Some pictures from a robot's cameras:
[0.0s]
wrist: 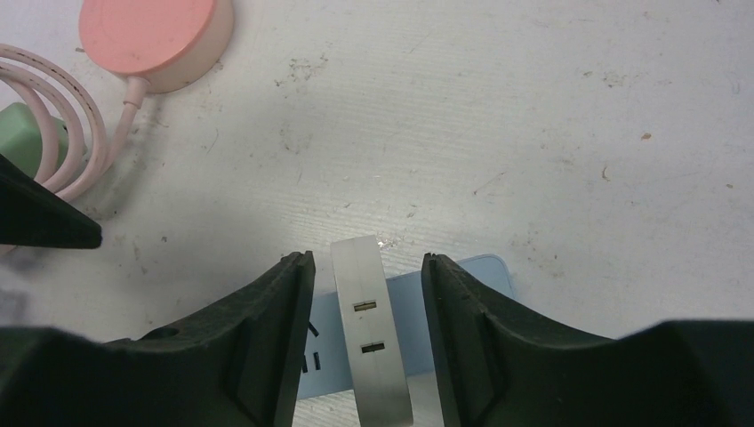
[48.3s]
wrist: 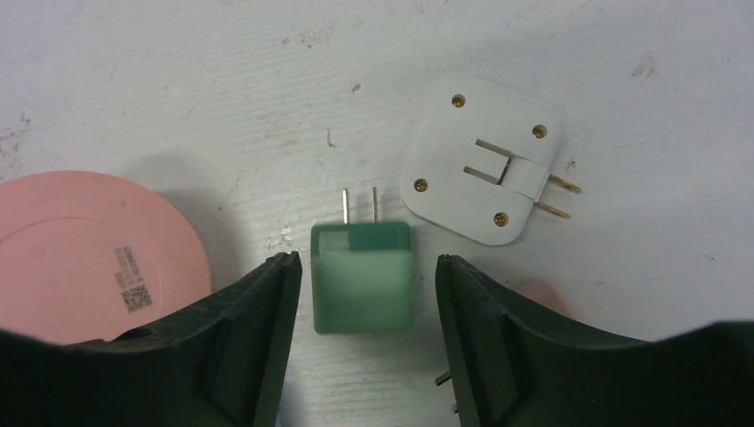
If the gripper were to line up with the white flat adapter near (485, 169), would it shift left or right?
right
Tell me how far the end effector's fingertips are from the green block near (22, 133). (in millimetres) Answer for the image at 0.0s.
about 227 mm
